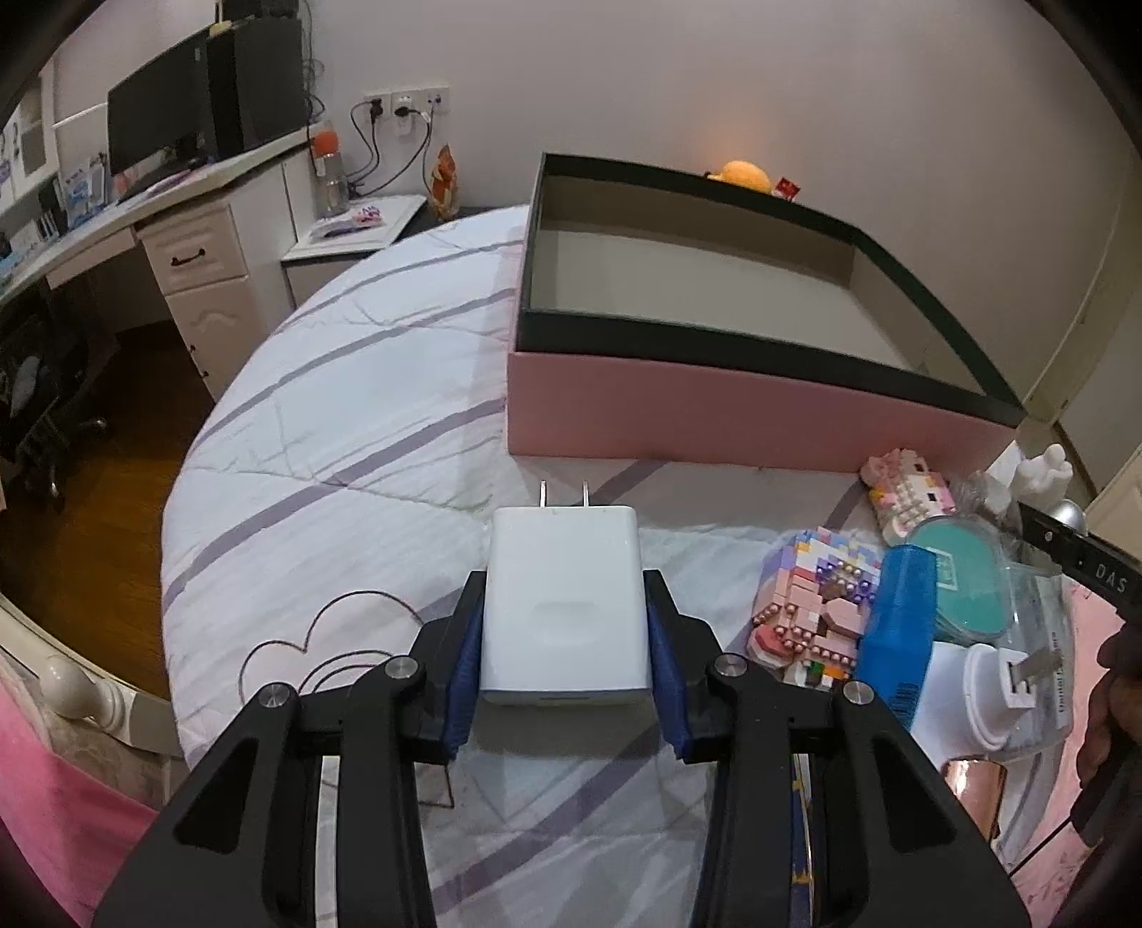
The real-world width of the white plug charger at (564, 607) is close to 0.04 meters.
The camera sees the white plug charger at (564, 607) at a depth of 0.10 meters.
